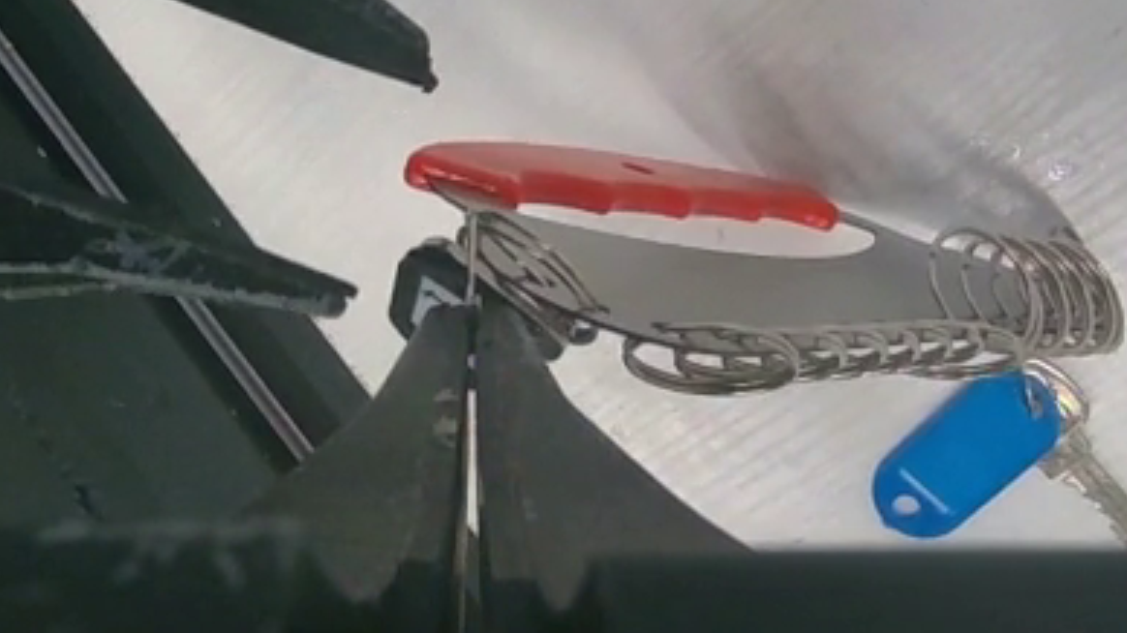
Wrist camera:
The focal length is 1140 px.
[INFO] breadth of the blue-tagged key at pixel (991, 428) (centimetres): 2
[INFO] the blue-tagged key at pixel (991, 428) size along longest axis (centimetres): 5
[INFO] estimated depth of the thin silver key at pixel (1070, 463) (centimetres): 25
